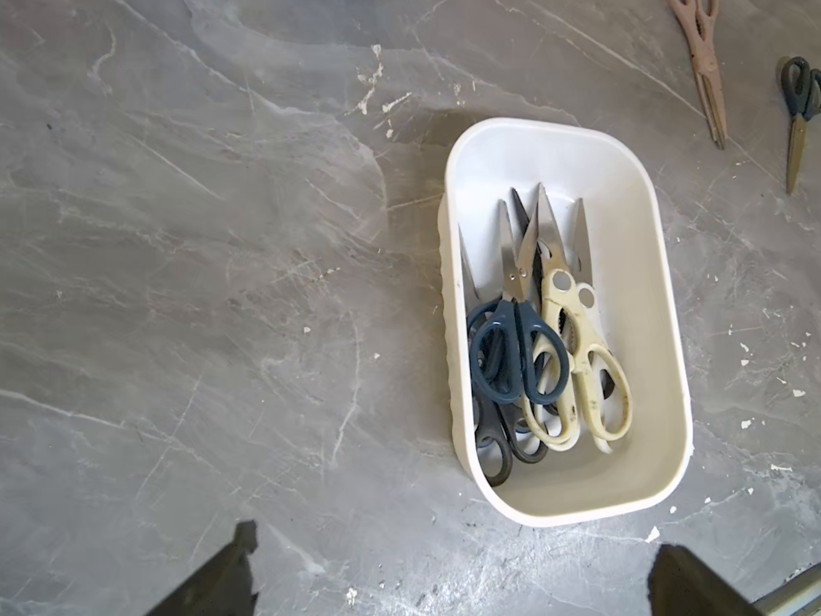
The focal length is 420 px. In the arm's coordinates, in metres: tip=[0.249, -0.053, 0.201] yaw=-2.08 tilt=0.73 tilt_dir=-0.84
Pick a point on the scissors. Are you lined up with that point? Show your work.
Scissors: pixel (526, 331)
Spot straight below the gripper: (365, 476)
Offset right in the image ≈ 0.100 m
Offset up in the image ≈ 0.089 m
Image right, in the arm's axes = (cos(yaw), sin(yaw)) = (cos(-2.08), sin(-2.08)) = (-0.487, -0.873)
Image up, in the arm's axes = (-sin(yaw), cos(yaw)) = (0.873, -0.487)
Move = offset right × image right + offset up × image up = 0.100 × (-0.487, -0.873) + 0.089 × (0.873, -0.487) = (0.029, -0.131) m
Goal = tip + move = (0.249, -0.053) + (0.029, -0.131) = (0.278, -0.184) m
Distance to move = √(0.029² + (-0.131)²) = 0.134 m
Lined up (within 0.02 m)? 0.134 ≥ 0.02, so no
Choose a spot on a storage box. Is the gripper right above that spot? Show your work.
Storage box: pixel (640, 331)
Spot straight below the gripper: (365, 476)
Offset right in the image ≈ 0.198 m
Offset up in the image ≈ 0.095 m
Image right, in the arm's axes = (cos(yaw), sin(yaw)) = (cos(-2.08), sin(-2.08)) = (-0.487, -0.873)
Image up, in the arm's axes = (-sin(yaw), cos(yaw)) = (0.873, -0.487)
Move = offset right × image right + offset up × image up = 0.198 × (-0.487, -0.873) + 0.095 × (0.873, -0.487) = (-0.013, -0.219) m
Goal = tip + move = (0.249, -0.053) + (-0.013, -0.219) = (0.236, -0.272) m
Distance to move = √((-0.013)² + (-0.219)²) = 0.219 m
Lined up (within 0.02 m)? 0.219 ≥ 0.02, so no
